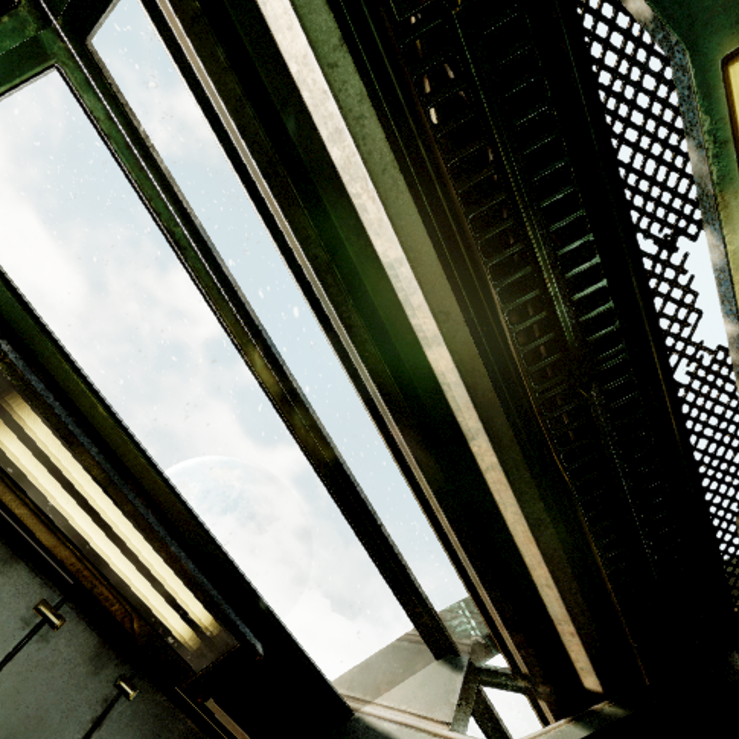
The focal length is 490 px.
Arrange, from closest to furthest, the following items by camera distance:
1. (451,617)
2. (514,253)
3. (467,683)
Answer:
(514,253) < (467,683) < (451,617)

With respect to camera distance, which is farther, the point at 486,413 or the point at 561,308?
the point at 486,413

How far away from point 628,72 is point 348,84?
0.84m

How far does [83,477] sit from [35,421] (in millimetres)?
290

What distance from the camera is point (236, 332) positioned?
204 centimetres

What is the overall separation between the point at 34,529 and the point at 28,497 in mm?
144

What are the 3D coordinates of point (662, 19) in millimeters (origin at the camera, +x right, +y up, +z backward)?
(782, 941, -1470)

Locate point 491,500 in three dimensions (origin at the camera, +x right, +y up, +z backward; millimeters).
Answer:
(494, -543, -2018)

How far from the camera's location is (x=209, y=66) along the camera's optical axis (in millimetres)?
1516

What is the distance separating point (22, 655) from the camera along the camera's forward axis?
5.97ft

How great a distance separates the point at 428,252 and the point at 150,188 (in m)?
1.09

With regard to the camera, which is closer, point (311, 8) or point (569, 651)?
point (311, 8)

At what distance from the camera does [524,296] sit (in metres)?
1.65

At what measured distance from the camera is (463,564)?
2307 mm

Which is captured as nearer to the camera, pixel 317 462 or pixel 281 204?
pixel 281 204

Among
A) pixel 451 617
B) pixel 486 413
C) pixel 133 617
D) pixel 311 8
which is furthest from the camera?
pixel 451 617

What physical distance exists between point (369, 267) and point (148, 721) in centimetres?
236

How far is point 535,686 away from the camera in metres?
2.62

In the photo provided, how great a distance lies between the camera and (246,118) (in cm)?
156

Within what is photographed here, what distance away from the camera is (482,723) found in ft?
9.94

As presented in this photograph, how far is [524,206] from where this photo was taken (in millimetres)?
1559

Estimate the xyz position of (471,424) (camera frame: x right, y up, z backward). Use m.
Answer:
(0.38, -0.21, -1.85)

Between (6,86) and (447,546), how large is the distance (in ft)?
8.16
